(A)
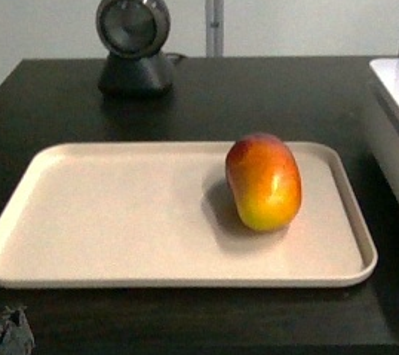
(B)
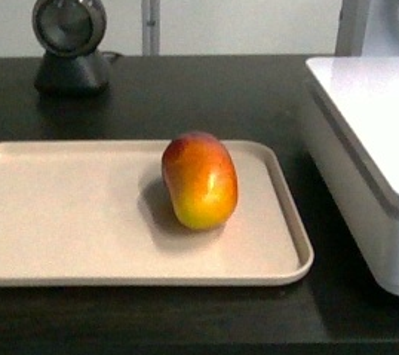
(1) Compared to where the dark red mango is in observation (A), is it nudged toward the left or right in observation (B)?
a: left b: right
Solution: a: left
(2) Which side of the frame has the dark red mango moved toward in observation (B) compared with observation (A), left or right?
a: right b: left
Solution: b: left
